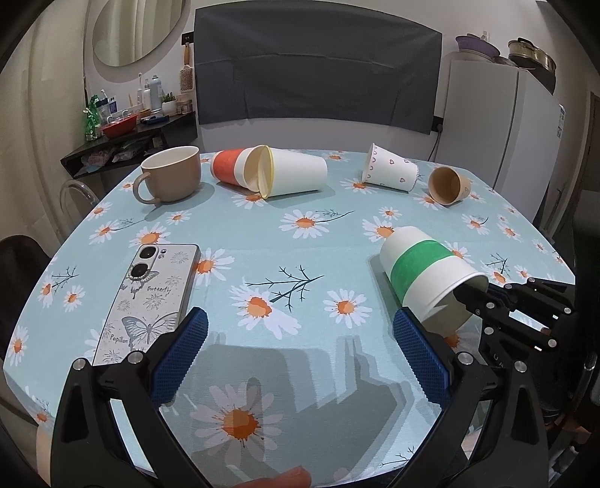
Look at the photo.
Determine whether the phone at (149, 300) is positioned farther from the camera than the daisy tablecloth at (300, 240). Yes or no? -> No
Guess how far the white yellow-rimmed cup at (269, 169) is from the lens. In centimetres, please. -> Around 29.2 centimetres
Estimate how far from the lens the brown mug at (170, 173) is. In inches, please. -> Around 11.0 inches
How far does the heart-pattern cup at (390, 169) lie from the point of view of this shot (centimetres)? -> Around 34.8 centimetres
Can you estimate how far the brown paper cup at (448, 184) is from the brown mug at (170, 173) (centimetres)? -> Around 48.2 centimetres
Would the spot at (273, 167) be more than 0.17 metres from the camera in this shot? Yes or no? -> Yes
